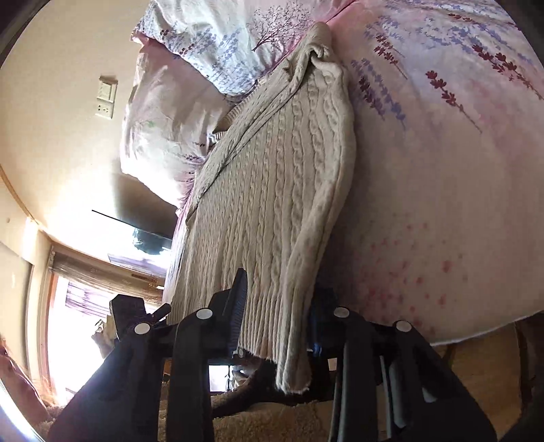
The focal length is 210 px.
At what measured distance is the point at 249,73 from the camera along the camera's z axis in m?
0.376

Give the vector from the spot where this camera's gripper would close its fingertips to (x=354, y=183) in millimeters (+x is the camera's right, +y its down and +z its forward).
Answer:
(57, -63, 8)

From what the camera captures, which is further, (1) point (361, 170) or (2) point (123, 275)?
(2) point (123, 275)

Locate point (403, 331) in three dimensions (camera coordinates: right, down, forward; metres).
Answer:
(0.053, 0.044, 0.063)

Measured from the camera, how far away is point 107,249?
1.332 m

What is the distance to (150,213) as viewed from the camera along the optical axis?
1.065 m

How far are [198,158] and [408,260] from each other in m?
0.617

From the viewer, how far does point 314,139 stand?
0.178m

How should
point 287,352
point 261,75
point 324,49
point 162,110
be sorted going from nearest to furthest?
point 287,352 → point 324,49 → point 261,75 → point 162,110

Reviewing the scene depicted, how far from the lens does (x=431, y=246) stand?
0.267ft

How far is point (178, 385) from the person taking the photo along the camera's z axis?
0.043 m

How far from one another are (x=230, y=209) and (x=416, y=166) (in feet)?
0.794

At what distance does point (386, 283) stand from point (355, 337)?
4.8 centimetres

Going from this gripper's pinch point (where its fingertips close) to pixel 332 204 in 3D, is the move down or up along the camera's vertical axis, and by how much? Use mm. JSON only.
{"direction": "up", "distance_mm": 46}

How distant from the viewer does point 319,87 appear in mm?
192

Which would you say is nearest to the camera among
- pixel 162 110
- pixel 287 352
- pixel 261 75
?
pixel 287 352

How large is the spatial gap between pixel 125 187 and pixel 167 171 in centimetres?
54.6

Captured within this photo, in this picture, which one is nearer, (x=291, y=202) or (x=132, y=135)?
(x=291, y=202)

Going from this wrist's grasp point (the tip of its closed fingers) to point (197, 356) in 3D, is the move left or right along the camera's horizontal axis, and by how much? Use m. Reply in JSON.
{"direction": "left", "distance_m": 0.026}

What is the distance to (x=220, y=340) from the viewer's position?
0.070m

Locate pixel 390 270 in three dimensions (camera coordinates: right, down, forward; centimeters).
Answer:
(6.4, 2.7, 9.8)

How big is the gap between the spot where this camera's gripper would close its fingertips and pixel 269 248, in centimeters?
5.6

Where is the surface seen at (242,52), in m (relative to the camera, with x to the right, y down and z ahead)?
(-0.059, -0.344, 0.323)

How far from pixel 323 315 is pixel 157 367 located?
6.9cm

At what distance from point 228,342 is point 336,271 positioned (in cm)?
8.4

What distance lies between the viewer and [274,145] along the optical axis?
0.785ft

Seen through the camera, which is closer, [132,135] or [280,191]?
[280,191]
